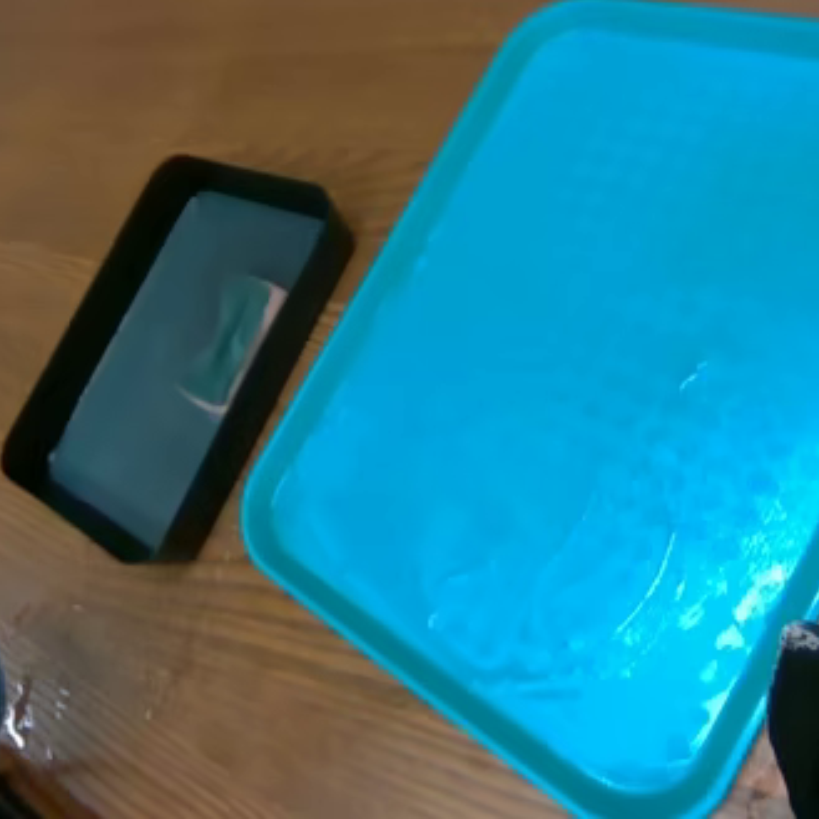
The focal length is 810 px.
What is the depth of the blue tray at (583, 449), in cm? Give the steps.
True span ≈ 40.7 cm
Edges: (446, 712), (811, 23)
Span in the image = √((811 - 446)² + (712 - 23)²) = 780 px
Distance from the camera = focal length · true span / span in the image = 810 · 40.7 / 780 = 42.3 cm
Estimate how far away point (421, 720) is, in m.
0.411
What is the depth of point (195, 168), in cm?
61.0
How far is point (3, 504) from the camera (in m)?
0.623
